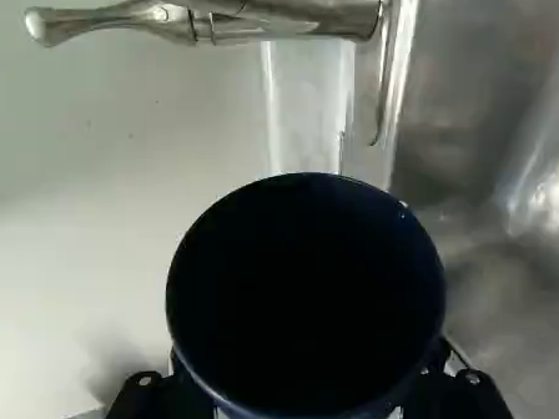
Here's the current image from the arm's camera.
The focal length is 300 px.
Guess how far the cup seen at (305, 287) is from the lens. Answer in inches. 6.0 inches
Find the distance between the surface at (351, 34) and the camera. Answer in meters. 0.285 meters
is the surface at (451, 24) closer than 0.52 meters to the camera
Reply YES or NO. YES
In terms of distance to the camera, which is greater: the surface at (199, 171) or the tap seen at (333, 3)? the surface at (199, 171)
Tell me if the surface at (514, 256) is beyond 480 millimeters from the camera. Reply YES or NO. NO
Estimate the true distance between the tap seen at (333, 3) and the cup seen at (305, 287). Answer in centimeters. 23.0 centimeters
